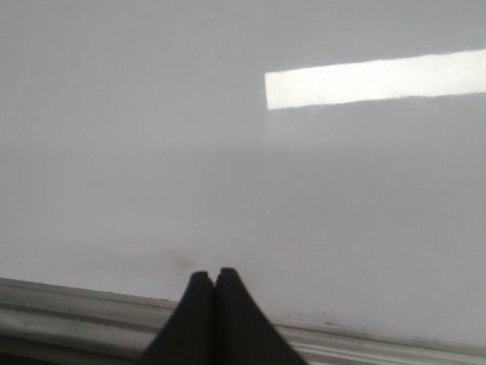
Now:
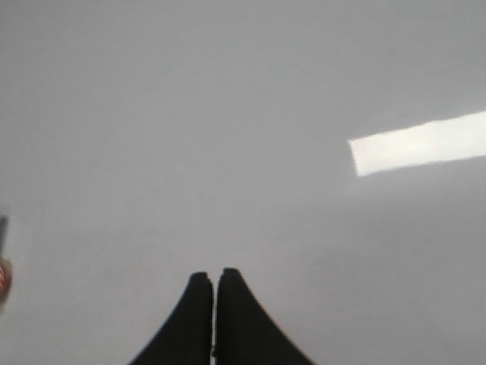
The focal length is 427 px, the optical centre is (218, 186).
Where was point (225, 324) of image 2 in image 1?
on the gripper
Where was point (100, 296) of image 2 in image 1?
out of view
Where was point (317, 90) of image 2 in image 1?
out of view
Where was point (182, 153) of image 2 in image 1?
out of view
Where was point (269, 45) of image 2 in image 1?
out of view
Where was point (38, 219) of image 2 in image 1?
out of view
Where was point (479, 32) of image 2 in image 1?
out of view
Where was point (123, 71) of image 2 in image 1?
out of view
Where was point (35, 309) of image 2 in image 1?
out of view
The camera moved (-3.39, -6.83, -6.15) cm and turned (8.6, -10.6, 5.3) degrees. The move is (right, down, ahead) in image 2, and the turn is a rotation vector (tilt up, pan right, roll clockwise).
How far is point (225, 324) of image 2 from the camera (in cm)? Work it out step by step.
Same point in image 1: it moves with the camera, so can't triangulate
Depth by eye ≈ 8.8 cm
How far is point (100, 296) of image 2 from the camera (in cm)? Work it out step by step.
Same point in image 1: out of view, so can't triangulate
Depth by eye ≈ 30.0 cm
